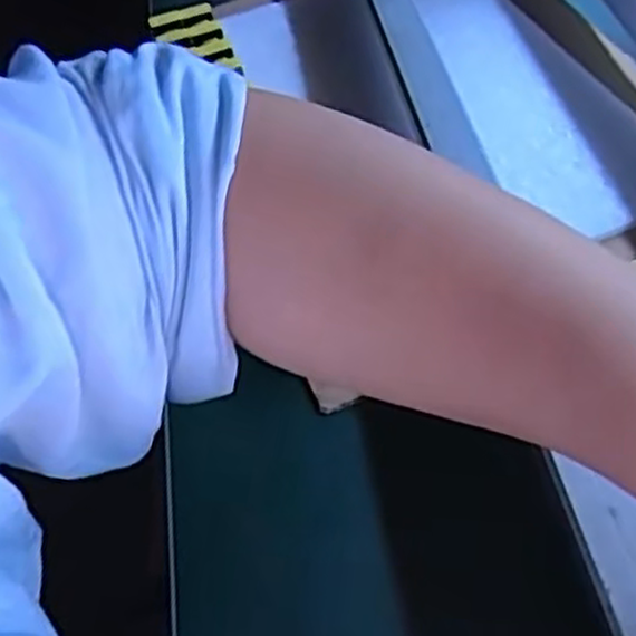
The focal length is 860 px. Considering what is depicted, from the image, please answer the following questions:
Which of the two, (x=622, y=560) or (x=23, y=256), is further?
(x=622, y=560)

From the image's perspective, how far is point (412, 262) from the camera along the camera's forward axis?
8.54 inches

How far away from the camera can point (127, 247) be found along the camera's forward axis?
236 mm

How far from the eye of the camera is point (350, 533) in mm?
350

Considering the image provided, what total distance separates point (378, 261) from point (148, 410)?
0.084m

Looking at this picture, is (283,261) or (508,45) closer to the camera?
(283,261)

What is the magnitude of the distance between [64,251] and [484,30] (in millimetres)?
391

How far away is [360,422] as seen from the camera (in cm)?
36.7

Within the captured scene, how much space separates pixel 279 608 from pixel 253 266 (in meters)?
0.161

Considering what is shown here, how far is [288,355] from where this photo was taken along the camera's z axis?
0.859 ft

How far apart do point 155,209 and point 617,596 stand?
0.171 metres

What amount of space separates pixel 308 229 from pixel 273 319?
0.028 m

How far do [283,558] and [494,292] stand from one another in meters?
0.179

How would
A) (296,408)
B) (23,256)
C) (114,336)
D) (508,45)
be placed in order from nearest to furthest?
(23,256) < (114,336) < (296,408) < (508,45)

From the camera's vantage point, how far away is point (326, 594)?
1.117 feet

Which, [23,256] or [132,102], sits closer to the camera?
[23,256]

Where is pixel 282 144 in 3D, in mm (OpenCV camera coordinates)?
(-10, -50, 250)

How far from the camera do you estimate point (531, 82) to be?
486mm

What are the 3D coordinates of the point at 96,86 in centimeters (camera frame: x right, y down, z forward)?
(-6.0, -6.4, 24.5)

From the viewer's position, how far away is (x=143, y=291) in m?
0.246

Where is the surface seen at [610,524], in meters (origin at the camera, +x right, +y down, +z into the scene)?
(0.090, 0.063, 0.259)

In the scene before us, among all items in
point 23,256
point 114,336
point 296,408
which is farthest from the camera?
point 296,408

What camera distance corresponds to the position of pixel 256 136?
0.830ft
